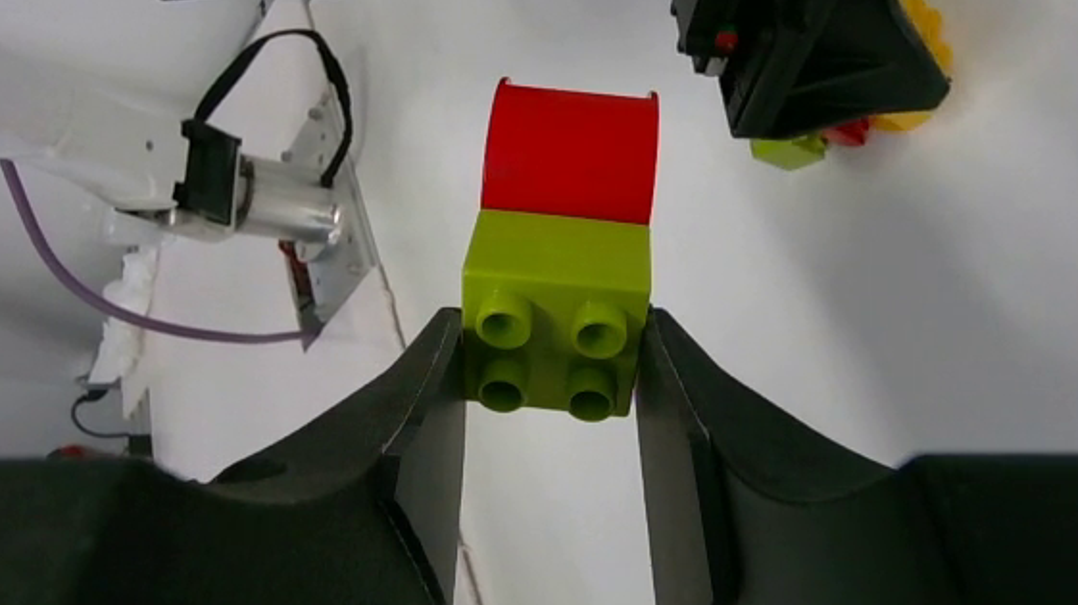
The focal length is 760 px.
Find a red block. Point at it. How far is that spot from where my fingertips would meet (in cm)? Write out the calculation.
Where the fingertips would meet: at (553, 326), depth: about 14.9 cm
Red block: at (567, 154), depth: about 13.9 cm
Forward = object depth - fingertip depth = 13.9 - 14.9 = -1.0 cm
Right of the fingertips: about 0.3 cm
Down from the fingertips: about -3.3 cm
Straight-line distance = sqrt(forward^2 + right^2 + down^2) = sqrt((-1.0)^2 + 0.3^2 + (-3.3)^2) = 3.5 cm
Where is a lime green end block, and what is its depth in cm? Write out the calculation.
Location: (790, 154)
Edges: (753, 157), (824, 150)
Size in pixels = sqrt((824 - 753)^2 + (157 - 150)^2) = 71 px
Physical size: about 3.1 cm
Depth = focal length * physical size / size in pixels = 760 * 3.1 / 71 = 33.2 cm
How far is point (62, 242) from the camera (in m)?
1.068
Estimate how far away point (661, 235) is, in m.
0.401
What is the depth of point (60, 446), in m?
1.423
